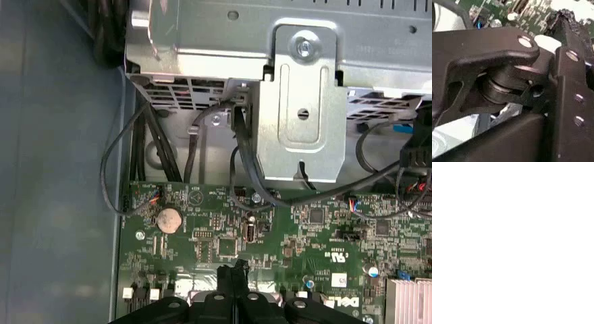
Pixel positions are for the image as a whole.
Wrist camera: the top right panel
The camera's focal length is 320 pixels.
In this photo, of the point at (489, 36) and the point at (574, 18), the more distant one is the point at (574, 18).
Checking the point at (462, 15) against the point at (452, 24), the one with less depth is the point at (462, 15).
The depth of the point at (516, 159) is 7.5 centimeters.
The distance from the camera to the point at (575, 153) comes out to 7.3 centimeters.
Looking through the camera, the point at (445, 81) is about 8.3 centimeters away.
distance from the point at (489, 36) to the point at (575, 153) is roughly 5.5 centimeters
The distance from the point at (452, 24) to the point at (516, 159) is 18.8 centimeters.
